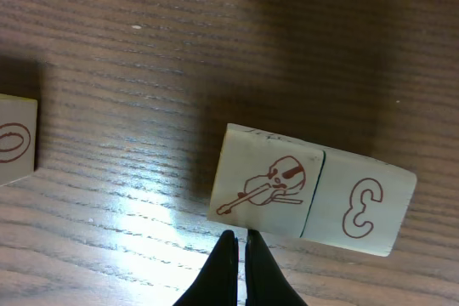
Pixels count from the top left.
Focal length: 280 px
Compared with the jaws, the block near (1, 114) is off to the left.
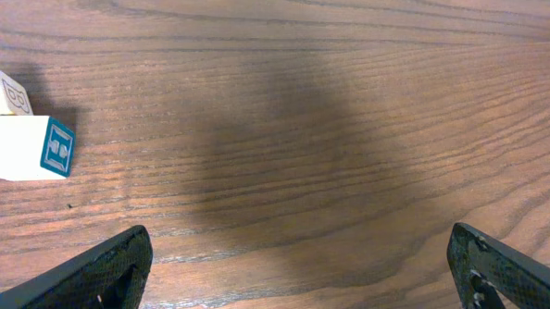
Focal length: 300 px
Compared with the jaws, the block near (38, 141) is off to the left.
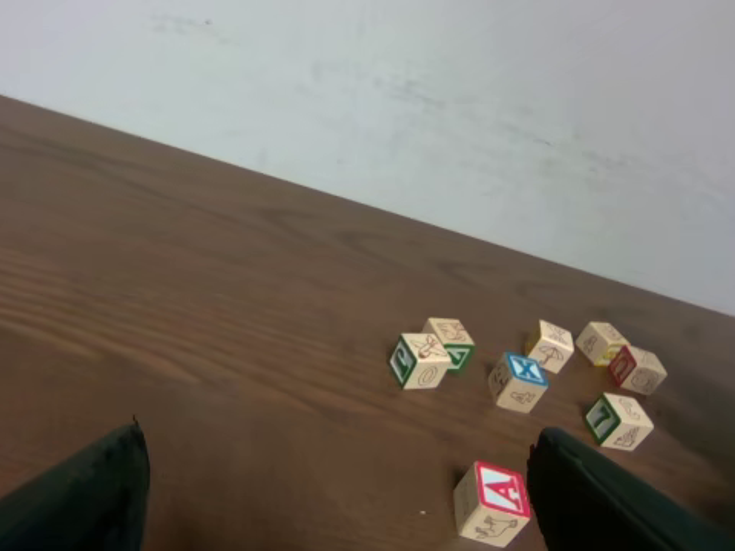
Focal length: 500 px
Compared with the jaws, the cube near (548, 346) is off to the right.
